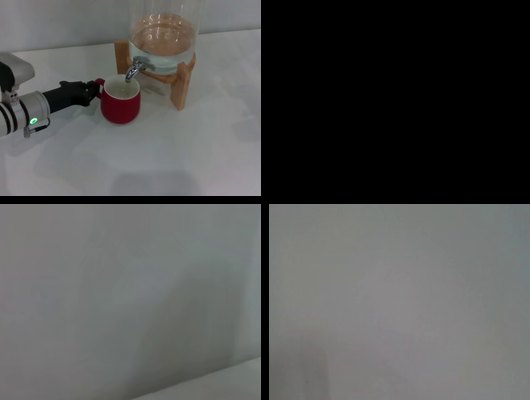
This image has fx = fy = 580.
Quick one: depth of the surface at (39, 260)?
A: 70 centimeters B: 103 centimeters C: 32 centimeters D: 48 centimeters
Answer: C
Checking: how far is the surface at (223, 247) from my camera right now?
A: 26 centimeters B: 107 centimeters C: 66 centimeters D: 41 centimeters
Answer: D
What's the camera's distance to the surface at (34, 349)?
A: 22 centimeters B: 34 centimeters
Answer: B
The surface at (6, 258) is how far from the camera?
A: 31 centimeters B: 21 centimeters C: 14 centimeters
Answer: A
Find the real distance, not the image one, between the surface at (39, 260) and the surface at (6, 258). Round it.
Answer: 2 centimeters.
